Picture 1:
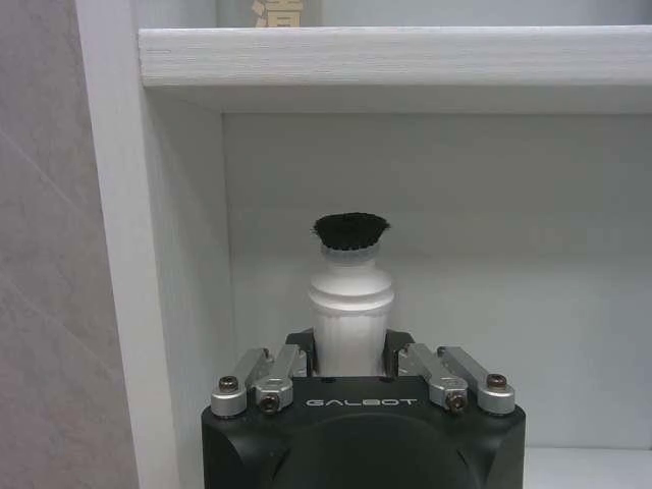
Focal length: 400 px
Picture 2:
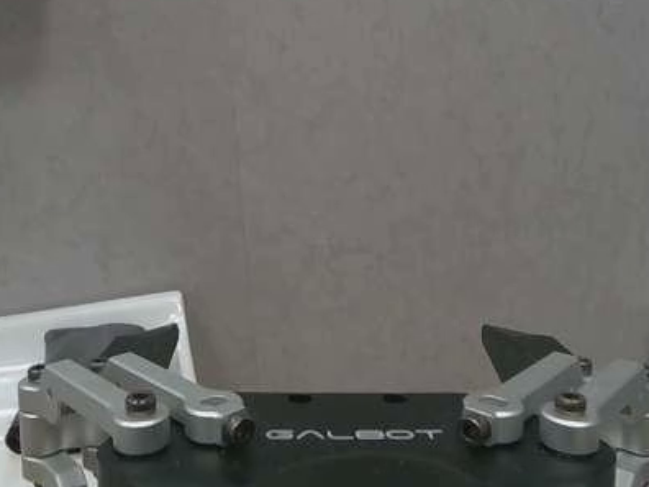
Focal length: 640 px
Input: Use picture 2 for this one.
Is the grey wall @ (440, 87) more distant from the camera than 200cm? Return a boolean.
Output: False
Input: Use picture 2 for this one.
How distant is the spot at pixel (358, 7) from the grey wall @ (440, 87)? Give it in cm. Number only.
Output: 13.9
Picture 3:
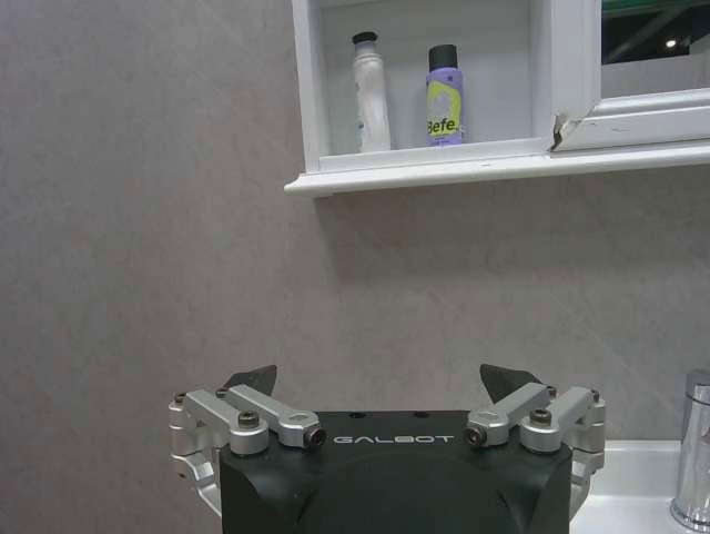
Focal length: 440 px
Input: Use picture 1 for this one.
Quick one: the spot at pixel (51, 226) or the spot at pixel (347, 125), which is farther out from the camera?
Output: spot at pixel (51, 226)
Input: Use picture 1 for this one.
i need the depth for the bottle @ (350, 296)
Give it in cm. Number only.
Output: 18.1
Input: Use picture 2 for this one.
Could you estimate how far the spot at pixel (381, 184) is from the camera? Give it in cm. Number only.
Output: 76.8
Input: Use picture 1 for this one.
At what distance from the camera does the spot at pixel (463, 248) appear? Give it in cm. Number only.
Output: 21.3
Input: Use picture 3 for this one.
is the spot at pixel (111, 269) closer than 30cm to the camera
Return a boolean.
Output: False
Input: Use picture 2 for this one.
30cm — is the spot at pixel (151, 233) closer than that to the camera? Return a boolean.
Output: False
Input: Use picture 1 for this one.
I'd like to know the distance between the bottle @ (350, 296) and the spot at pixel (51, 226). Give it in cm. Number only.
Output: 19.5
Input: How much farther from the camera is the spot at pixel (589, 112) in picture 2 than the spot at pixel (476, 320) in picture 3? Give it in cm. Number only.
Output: 21.3
